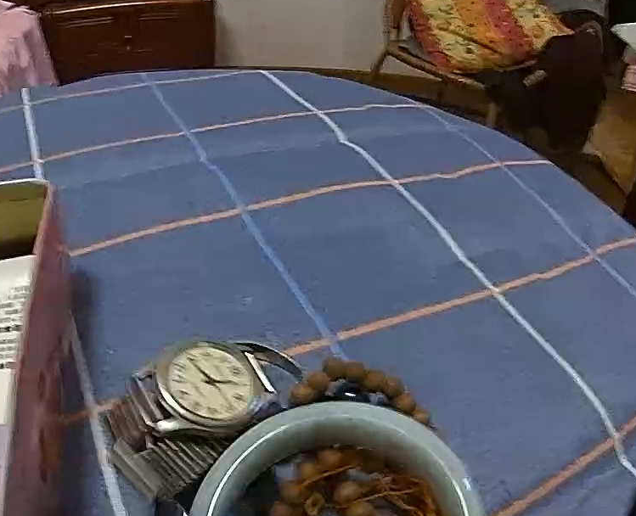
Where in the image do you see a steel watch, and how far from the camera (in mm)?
[206,384], 155 mm

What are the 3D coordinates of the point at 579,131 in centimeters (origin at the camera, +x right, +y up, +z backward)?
(68.7, 36.0, -122.0)

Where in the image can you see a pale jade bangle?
(453,478)

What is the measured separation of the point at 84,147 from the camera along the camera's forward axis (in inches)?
11.22

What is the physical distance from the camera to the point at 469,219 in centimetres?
28.2

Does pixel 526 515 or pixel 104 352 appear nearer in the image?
pixel 526 515

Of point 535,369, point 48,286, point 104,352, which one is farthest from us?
point 535,369

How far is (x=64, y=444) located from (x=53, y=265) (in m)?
0.061

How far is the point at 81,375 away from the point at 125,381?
0.017 metres

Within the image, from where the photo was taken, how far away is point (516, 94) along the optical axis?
1.179m

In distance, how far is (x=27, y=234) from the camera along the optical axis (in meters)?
0.191

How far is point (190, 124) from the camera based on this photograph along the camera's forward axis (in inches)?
12.59

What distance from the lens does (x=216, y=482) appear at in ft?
0.367

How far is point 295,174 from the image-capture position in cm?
28.9

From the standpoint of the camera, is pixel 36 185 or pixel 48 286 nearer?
pixel 48 286

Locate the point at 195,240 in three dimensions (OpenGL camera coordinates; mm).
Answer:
(-55, 8, -233)

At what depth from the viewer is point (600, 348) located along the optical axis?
220mm

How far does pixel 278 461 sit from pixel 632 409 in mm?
165

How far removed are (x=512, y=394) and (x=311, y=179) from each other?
0.506 ft
